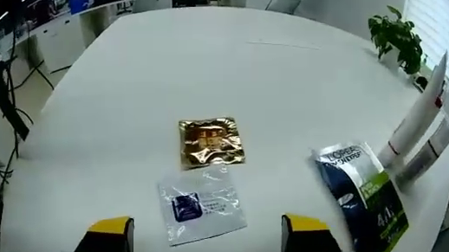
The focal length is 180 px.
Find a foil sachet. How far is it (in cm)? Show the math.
Location: (210, 141)
Opposite edges: (181, 145), (239, 138)
Size in the image = sqrt((239 - 181)^2 + (145 - 138)^2) = 58 px
True size: about 6.4 cm
Distance = focal length * true size / size in the image = 180 * 6.4 / 58 = 19.9 cm
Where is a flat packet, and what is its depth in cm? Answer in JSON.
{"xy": [199, 204], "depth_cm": 14.9}
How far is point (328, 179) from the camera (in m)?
0.16
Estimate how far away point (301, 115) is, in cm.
22.7
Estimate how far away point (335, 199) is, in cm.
14.4
